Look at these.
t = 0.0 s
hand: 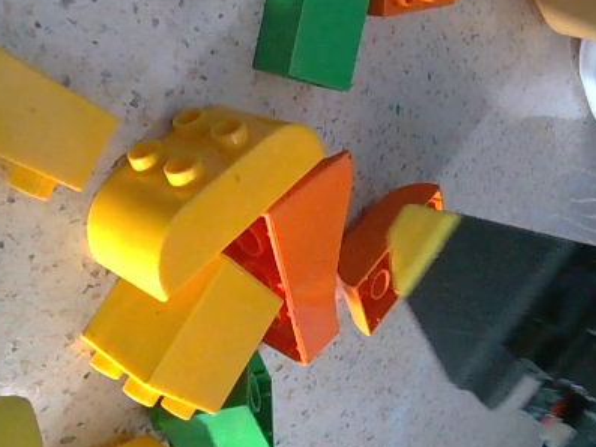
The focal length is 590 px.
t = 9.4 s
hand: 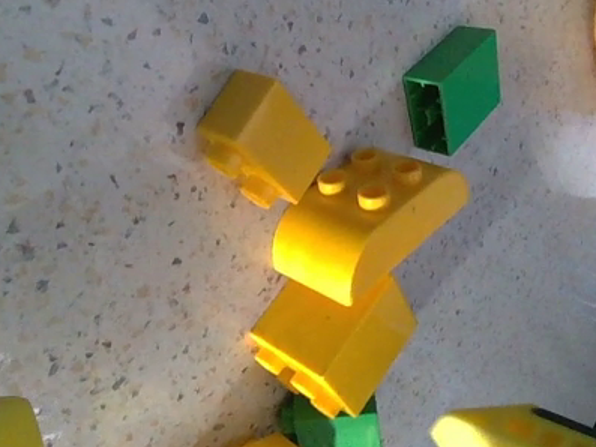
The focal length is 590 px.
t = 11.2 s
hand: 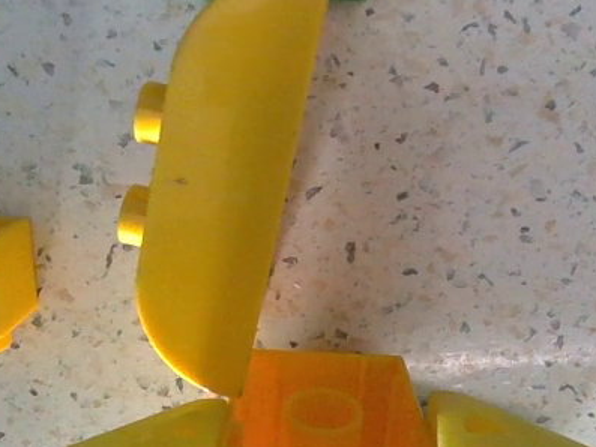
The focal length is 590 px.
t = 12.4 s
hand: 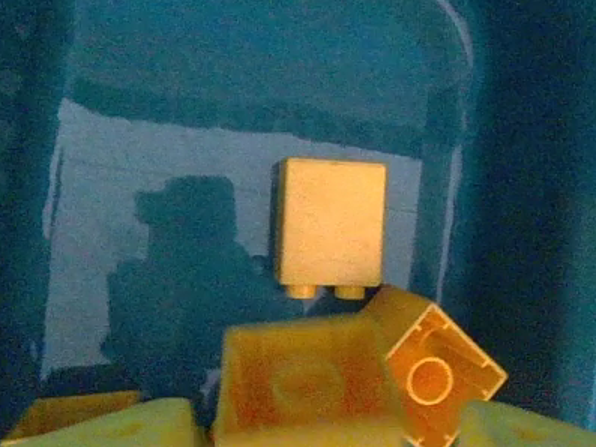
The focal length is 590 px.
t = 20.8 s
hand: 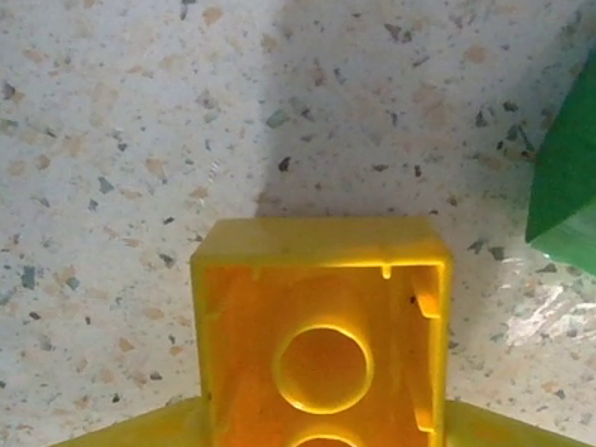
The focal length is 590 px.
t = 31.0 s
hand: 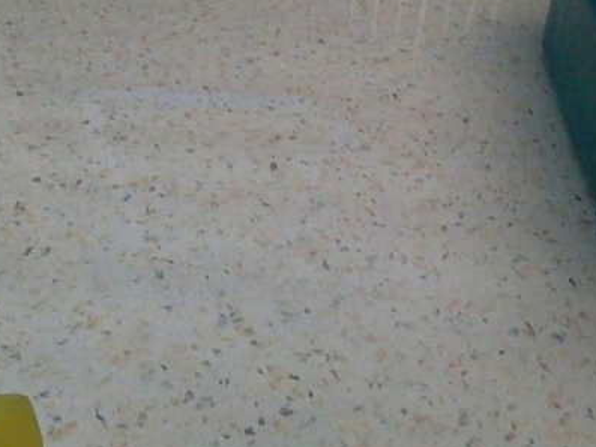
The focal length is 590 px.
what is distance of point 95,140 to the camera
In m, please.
0.263 meters
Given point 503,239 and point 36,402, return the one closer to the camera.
Point 36,402
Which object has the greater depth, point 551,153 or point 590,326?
Point 551,153
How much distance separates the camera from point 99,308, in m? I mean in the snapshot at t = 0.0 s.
0.165 meters
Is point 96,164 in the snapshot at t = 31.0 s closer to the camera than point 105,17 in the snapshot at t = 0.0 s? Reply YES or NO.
NO
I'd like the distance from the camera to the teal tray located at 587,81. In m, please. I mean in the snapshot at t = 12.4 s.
0.151 meters
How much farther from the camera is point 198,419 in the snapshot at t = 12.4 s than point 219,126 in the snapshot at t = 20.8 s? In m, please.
0.095 meters
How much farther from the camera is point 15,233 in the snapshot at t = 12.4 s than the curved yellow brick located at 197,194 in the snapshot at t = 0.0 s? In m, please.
0.028 meters
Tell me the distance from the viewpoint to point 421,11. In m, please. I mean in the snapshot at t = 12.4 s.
0.192 meters
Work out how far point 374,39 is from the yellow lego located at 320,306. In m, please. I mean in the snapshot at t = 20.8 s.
0.040 meters
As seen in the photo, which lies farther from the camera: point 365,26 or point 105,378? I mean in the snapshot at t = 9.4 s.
Point 365,26
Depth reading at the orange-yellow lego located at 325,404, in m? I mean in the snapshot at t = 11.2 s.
0.100 meters
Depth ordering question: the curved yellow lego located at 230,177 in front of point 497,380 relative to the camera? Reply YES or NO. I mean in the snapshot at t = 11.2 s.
YES
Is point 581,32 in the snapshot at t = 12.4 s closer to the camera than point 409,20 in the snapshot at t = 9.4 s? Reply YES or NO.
YES
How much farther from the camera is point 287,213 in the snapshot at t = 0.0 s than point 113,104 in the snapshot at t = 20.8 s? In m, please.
0.076 meters
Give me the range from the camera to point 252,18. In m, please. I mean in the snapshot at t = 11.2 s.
0.085 meters
